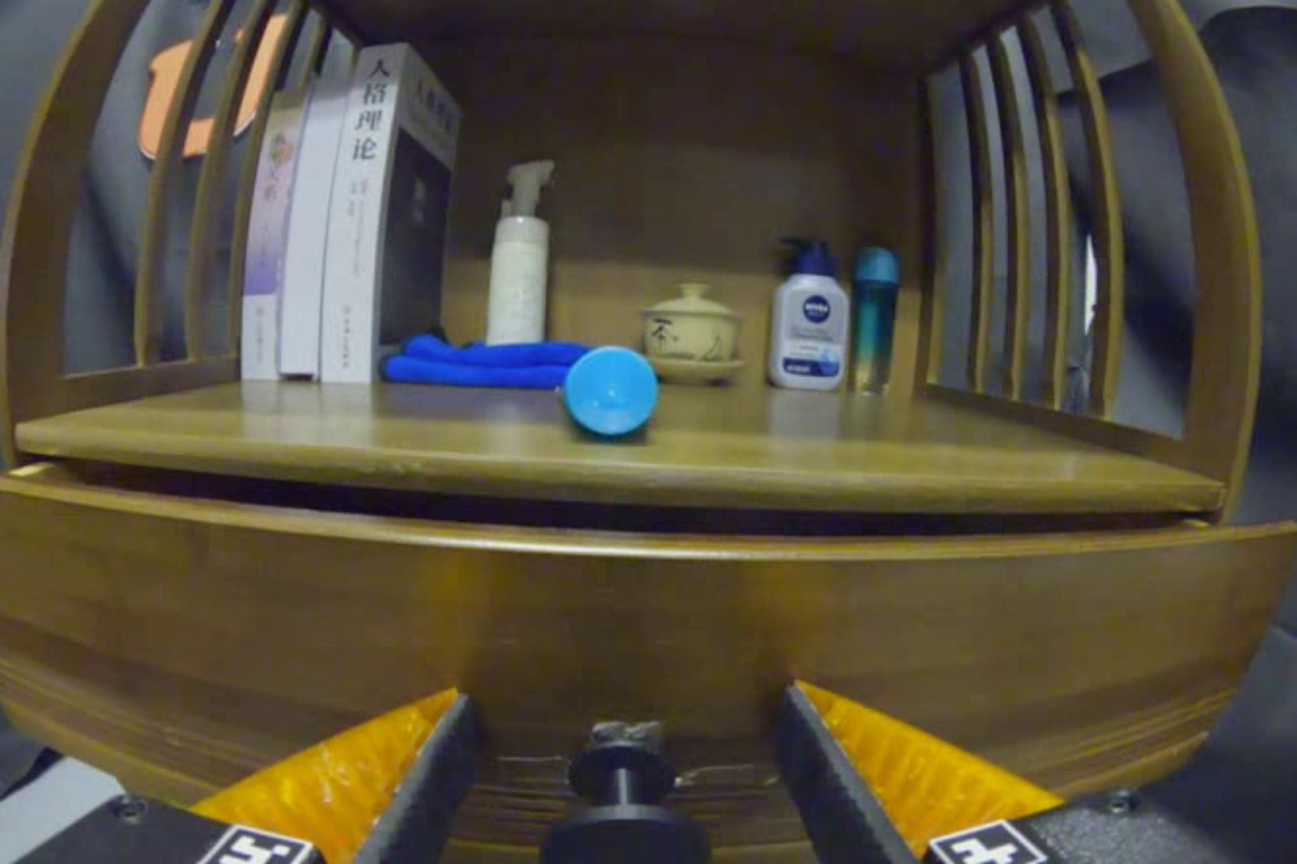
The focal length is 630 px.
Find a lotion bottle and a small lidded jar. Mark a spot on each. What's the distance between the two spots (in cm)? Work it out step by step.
Lotion bottle: at (810, 325), depth ≈ 47.8 cm
Small lidded jar: at (690, 329), depth ≈ 43.7 cm
Difference in the image plane ≈ 10.3 cm
Depth difference = 47.8 - 43.7 = 4.1 cm
Distance = √(difference in the image plane² + depth difference²) = √(10.3² + 4.1²) = 11.1 cm
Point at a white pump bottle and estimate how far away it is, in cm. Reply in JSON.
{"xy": [517, 266], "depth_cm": 44.8}
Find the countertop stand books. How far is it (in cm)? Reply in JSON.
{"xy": [352, 214], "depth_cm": 33.3}
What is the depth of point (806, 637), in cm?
14.4
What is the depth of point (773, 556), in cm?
14.0
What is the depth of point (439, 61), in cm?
44.4
